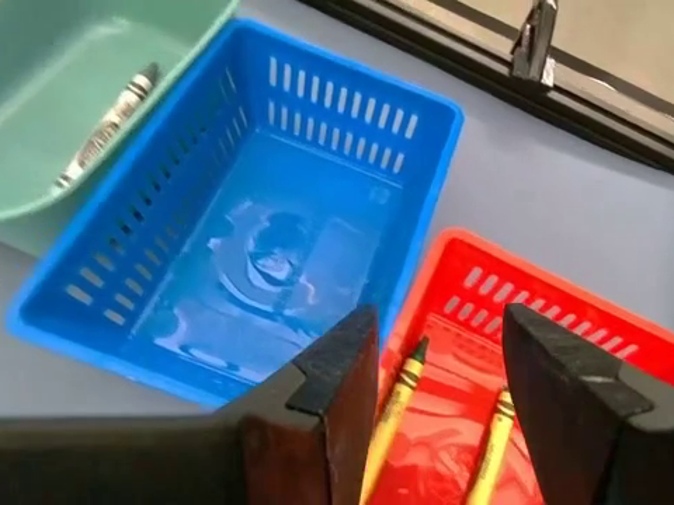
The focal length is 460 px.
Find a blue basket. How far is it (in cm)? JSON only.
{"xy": [247, 230], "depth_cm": 21.9}
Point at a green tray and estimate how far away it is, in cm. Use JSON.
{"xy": [51, 55], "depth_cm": 23.3}
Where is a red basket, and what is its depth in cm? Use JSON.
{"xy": [475, 279], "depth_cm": 19.3}
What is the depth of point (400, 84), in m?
0.202
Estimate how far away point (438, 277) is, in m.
0.182
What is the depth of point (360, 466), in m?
0.076
